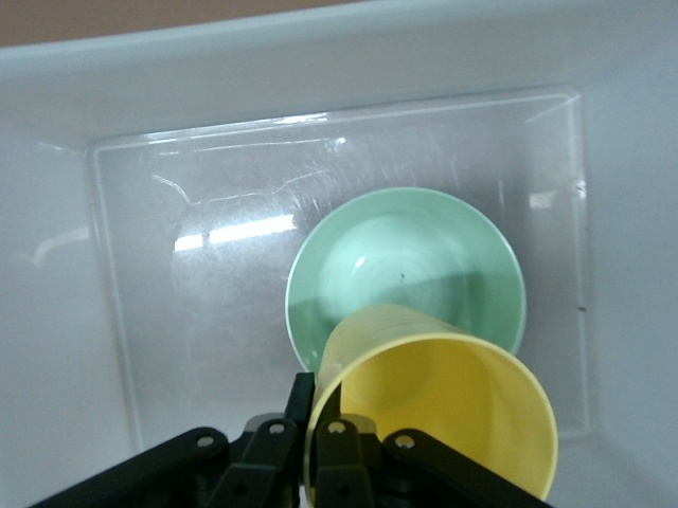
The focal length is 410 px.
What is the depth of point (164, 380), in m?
0.26
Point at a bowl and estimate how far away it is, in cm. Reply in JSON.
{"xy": [413, 266], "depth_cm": 25.2}
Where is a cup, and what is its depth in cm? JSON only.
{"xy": [445, 413], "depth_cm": 18.8}
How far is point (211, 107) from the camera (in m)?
0.23
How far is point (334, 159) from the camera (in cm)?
24.8
